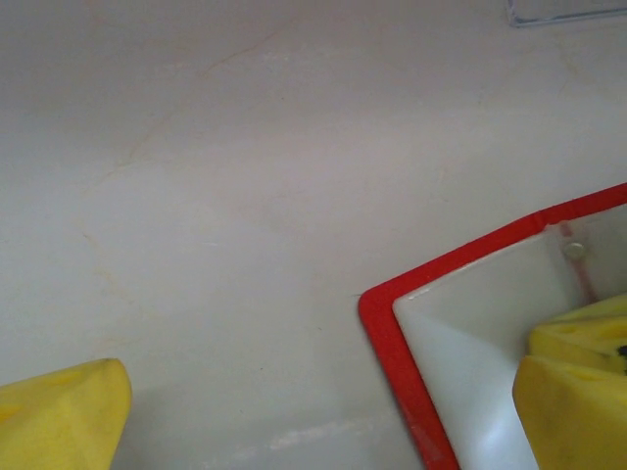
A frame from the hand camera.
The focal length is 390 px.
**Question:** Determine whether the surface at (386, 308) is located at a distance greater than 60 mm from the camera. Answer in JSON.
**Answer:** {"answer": true}

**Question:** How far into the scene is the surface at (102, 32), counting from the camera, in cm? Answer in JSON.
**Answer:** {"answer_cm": 12.0}

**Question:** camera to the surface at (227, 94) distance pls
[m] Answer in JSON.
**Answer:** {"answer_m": 0.125}

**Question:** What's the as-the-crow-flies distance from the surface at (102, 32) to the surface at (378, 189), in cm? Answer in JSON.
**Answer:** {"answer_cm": 10.2}

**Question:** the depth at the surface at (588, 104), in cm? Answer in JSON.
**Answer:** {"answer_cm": 14.5}

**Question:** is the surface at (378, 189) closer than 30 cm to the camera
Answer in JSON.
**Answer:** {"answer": true}

